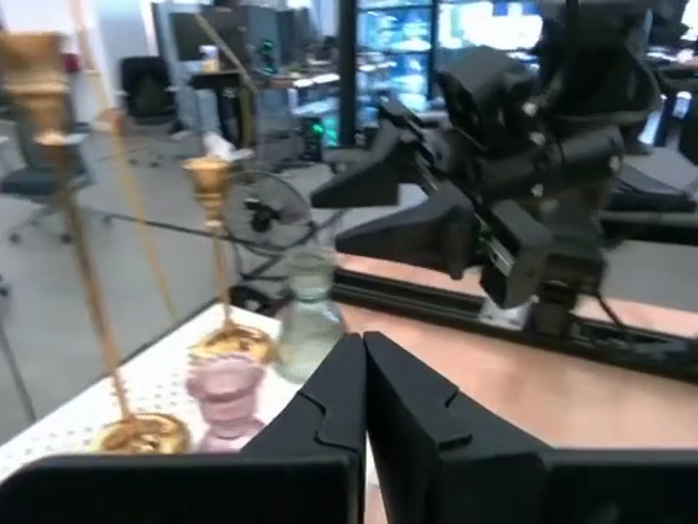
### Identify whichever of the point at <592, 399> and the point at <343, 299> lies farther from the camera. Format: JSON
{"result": "point at <343, 299>"}

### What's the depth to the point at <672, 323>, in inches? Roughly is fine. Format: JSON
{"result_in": 26}

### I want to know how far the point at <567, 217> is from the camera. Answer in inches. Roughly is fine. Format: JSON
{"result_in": 22}

